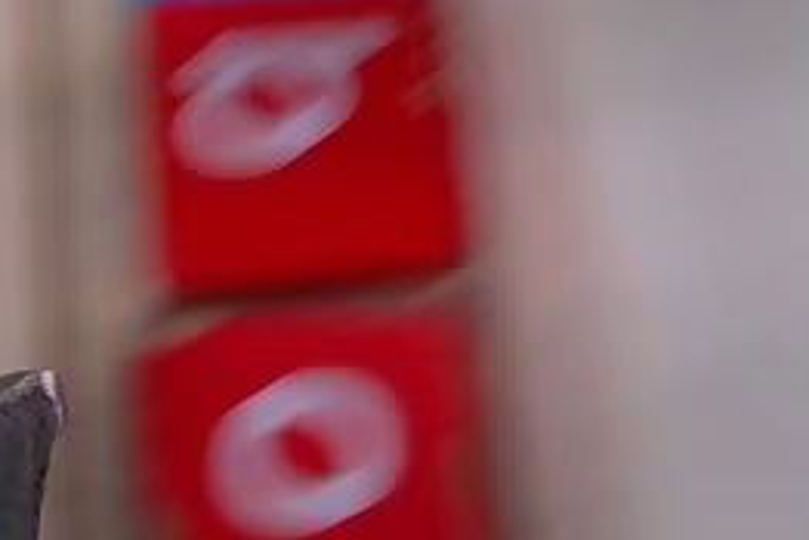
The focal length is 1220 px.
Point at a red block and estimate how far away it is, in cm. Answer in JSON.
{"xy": [316, 439], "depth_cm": 11.1}
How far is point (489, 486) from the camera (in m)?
0.117
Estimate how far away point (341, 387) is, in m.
0.112
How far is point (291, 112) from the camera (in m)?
0.122
